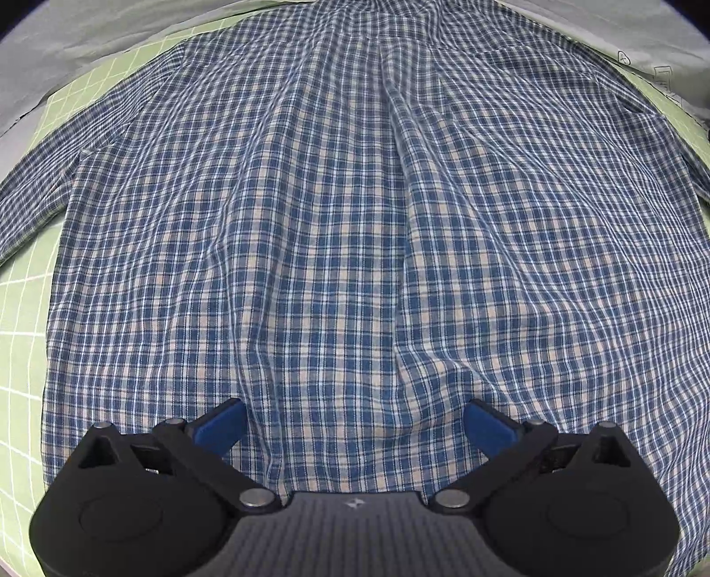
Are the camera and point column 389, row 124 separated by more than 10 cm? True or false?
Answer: true
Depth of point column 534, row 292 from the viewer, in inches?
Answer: 6.5
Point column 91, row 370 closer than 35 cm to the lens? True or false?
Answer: true
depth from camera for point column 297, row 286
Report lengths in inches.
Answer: 6.5
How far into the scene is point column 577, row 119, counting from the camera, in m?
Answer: 0.209
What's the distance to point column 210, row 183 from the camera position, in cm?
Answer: 18.5
